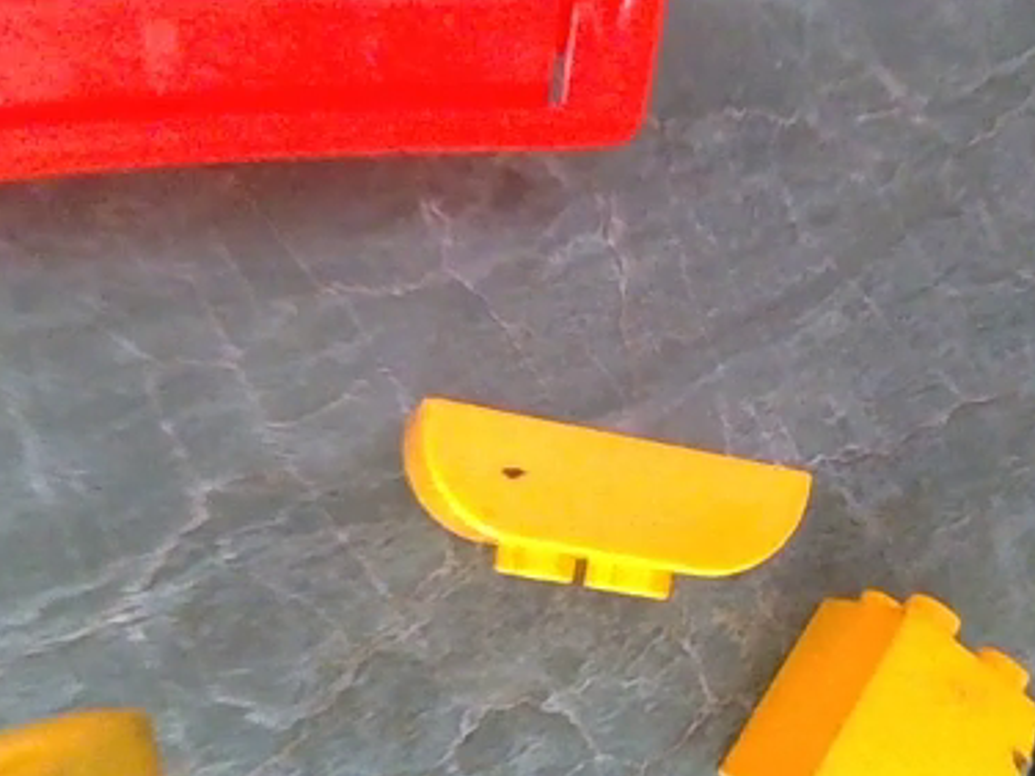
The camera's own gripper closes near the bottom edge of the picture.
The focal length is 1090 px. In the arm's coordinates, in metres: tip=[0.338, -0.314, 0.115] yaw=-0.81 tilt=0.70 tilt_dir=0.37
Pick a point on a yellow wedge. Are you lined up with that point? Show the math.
Yellow wedge: at (884, 760)
Spot straight below the gripper: (420, 667)
Error right in the picture ≈ 0.069 m
Error up in the picture ≈ -0.015 m
Picture right, in the arm's axes = (cos(yaw), sin(yaw)) = (cos(-0.81), sin(-0.81)) = (0.689, -0.724)
Picture up, in the arm's axes = (-sin(yaw), cos(yaw)) = (0.724, 0.689)
Move = error right × picture right + error up × picture up = 0.069 × (0.689, -0.724) + (-0.015) × (0.724, 0.689) = (0.037, -0.060) m
Goal = tip + move = (0.338, -0.314) + (0.037, -0.060) = (0.375, -0.374) m
Length of the move = √(0.037² + (-0.060)²) = 0.070 m
Lined up (within 0.02 m)? 0.070 ≥ 0.02, so no
